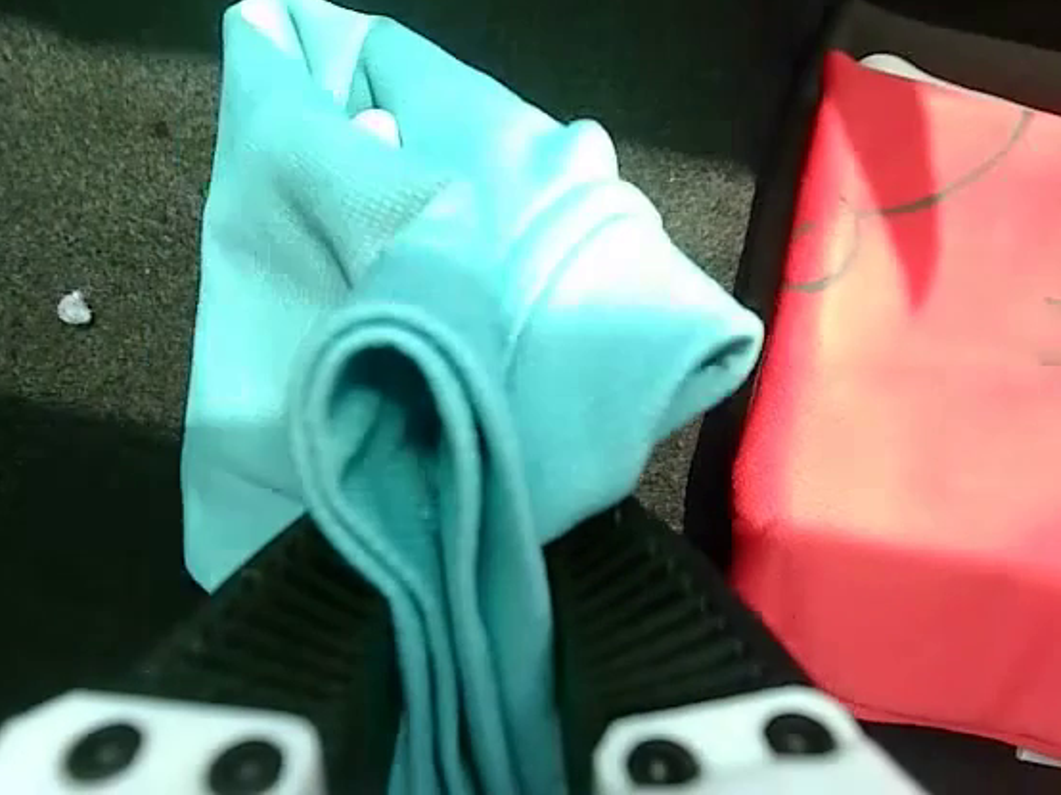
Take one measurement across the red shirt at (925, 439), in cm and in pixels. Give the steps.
Physical size ≈ 17.6 cm
Edges: (925, 25), (925, 725)
Apparent size = 725 − 25 = 700 px
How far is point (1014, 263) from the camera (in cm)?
19.3
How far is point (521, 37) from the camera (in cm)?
23.4
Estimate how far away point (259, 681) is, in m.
0.085
